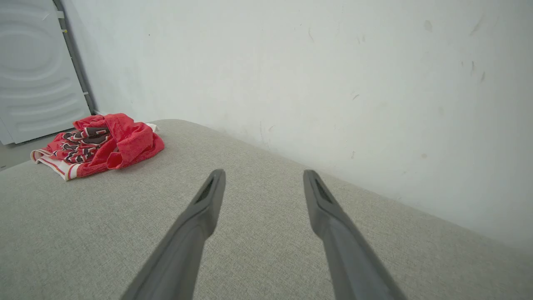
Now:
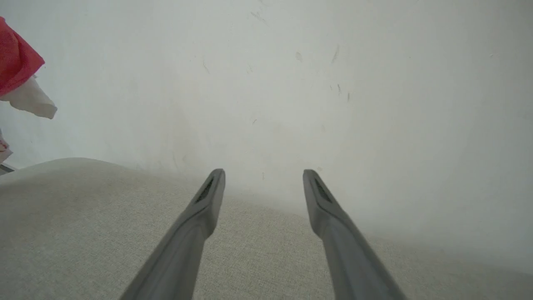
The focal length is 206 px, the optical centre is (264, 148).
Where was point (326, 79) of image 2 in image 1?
[458, 52]
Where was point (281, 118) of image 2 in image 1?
[388, 94]
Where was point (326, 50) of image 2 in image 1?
[466, 17]
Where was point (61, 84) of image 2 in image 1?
[160, 48]
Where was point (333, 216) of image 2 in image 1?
on the gripper
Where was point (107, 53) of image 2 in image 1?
[206, 18]
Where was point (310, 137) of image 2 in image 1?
[420, 118]
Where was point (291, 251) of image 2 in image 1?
[400, 233]
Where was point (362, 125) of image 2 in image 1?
[492, 110]
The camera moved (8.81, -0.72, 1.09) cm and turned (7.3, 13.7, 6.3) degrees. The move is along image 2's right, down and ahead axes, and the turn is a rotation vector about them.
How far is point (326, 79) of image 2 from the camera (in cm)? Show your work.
Same point in image 1: (458, 52)
Lens distortion: too large to triangulate
Depth ≈ 36.5 cm
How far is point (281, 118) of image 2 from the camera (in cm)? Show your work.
Same point in image 1: (388, 94)
Lens distortion: small
With the camera's turn undone = (388, 94) rotated by (-7.3, -13.7, -6.3) degrees = (322, 116)
Parallax in x = 322 - 281 = 41 px
Pixels from centre = 322 - 264 = 58 px
Depth = (focal length * move right - pixels from centre * move ahead) / parallax = (206 * 8.81 - 58 * 1.09) / 41 = (1814.86 - 63.22) / 41 = 1751.64 / 41 = 42.7 cm
